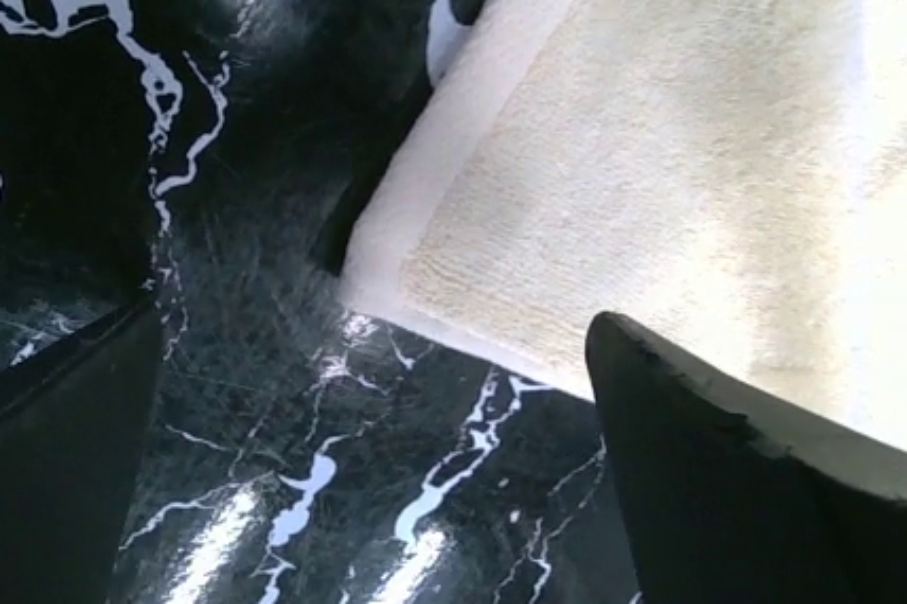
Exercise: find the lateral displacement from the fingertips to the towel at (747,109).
Right by 3.2 inches

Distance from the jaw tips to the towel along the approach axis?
2.2 inches

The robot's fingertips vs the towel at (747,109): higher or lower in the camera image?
Lower

